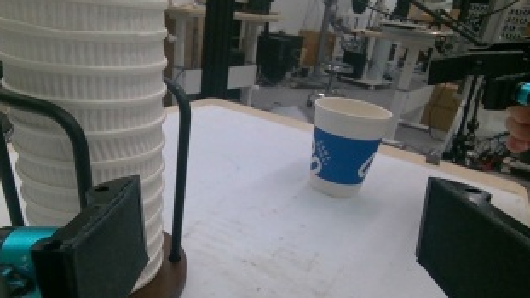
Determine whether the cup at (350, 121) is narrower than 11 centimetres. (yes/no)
yes
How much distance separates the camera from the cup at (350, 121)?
About 0.354 metres from the camera.
